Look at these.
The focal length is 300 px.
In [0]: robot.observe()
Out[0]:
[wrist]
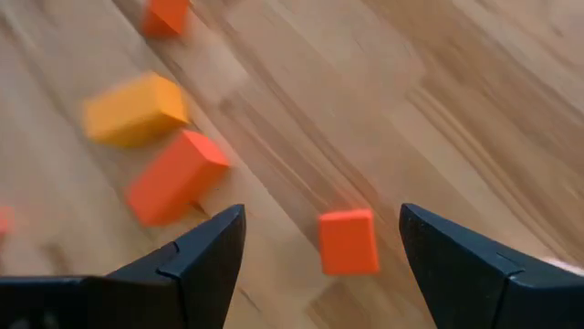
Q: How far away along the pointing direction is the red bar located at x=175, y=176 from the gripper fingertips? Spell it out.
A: seven centimetres
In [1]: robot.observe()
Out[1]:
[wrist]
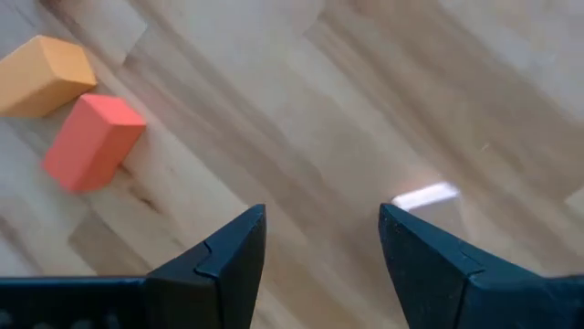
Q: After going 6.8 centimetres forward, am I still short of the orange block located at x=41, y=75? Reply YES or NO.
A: YES
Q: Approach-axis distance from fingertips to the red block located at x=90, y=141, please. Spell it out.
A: eight centimetres
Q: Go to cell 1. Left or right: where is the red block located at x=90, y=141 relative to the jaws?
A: left
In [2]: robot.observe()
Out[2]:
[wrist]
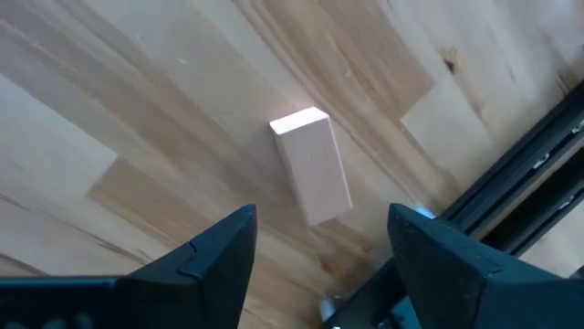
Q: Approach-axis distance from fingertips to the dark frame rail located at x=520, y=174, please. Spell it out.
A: ten centimetres
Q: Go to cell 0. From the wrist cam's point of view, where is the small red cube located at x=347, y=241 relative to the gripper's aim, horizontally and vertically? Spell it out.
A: two centimetres right, four centimetres down
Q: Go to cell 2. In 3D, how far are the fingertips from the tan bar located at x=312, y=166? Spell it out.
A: eight centimetres
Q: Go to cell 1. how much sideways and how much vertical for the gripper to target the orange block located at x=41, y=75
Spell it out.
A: seventeen centimetres left, four centimetres up
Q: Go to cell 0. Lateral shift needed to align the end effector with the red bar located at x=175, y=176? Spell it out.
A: nine centimetres left
